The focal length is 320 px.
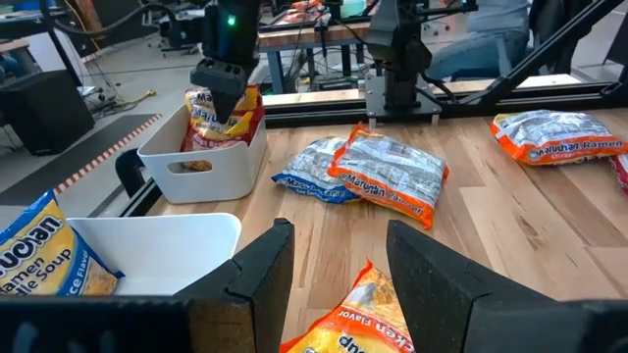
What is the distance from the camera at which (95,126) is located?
3.160 meters

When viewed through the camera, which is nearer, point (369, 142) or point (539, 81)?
point (369, 142)

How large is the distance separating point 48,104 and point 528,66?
3.384 meters

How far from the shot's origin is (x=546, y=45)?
0.490 metres

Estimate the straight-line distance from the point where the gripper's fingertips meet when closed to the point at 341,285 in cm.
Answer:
20.6

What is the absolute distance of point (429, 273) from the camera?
0.075 metres

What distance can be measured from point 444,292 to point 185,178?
1.253 ft

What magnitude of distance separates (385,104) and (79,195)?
2330 mm

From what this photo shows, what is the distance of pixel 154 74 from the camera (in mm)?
4568

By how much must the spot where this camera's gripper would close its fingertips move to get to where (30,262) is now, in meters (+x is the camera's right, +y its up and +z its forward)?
(-0.226, -0.044, 0.129)

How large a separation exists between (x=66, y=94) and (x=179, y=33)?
327.4 cm

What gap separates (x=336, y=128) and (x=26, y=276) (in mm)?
455

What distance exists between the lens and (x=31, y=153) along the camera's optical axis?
274.1cm

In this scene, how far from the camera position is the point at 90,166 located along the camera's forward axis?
2.457m

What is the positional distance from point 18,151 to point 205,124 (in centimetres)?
349.7

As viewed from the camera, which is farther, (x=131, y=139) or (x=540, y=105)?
(x=131, y=139)

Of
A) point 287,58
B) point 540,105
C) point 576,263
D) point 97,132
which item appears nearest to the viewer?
point 576,263

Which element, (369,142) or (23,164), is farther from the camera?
(23,164)

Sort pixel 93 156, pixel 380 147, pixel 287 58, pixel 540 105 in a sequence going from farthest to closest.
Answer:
1. pixel 93 156
2. pixel 287 58
3. pixel 540 105
4. pixel 380 147

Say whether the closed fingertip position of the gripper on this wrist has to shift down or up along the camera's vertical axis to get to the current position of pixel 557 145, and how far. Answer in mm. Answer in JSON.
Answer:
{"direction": "up", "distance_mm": 61}

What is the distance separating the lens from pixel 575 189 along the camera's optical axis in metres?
0.366

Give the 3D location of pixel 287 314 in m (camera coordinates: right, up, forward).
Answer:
(-0.025, -0.119, 0.281)

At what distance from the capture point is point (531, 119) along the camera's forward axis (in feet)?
1.423

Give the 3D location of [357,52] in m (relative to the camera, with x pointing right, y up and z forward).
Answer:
(0.390, 1.189, 2.976)

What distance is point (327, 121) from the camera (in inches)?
23.26

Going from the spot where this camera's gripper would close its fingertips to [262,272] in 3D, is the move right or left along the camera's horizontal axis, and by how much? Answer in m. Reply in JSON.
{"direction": "left", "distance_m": 0.022}

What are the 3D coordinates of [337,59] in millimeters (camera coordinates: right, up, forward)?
(199, 1139, 3014)
